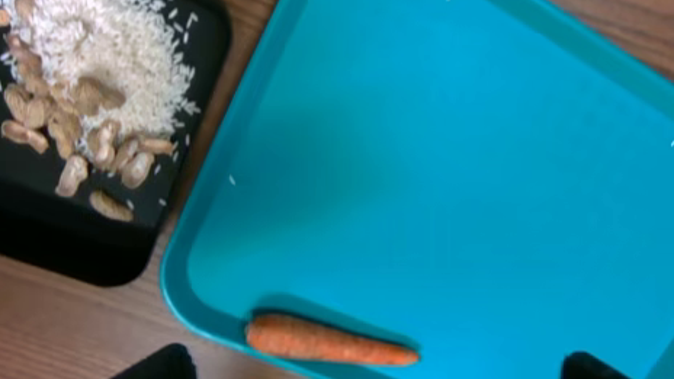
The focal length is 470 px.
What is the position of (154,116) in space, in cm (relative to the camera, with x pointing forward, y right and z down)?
(30.4, -11.2, -4.5)

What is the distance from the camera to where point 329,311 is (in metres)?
0.35

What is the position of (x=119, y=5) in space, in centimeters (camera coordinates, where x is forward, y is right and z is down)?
(28.9, -12.6, -10.8)

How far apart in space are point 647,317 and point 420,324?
19.2cm

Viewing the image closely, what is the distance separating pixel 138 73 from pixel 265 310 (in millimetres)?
178

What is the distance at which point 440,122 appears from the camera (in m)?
0.32

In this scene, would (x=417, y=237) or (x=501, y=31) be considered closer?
(x=501, y=31)

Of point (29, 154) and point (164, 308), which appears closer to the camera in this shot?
point (29, 154)

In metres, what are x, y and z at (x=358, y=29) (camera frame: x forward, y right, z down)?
(0.303, 0.014, -0.102)

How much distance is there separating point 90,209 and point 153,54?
110 mm

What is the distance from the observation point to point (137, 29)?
0.960ft

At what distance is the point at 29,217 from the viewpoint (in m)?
0.32

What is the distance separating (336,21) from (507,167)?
0.508ft

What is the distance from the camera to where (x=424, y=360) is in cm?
36.3

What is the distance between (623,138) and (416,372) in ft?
0.78

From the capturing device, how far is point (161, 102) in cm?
30.3

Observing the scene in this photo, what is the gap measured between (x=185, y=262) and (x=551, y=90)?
279 mm

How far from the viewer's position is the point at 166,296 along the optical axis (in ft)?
1.07

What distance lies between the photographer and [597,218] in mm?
342

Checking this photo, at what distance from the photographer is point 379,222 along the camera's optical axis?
0.33 meters
